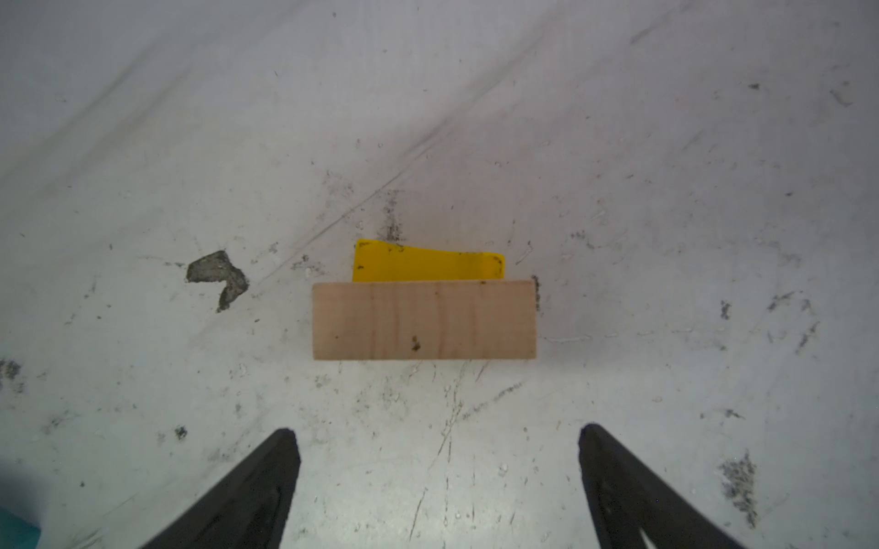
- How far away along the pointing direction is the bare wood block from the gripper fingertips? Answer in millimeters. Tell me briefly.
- Something like 23 millimeters.
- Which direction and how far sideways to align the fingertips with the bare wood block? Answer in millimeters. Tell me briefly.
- From here, 5 millimeters right.
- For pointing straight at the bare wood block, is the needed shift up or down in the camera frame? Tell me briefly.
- Up, as the camera sees it.
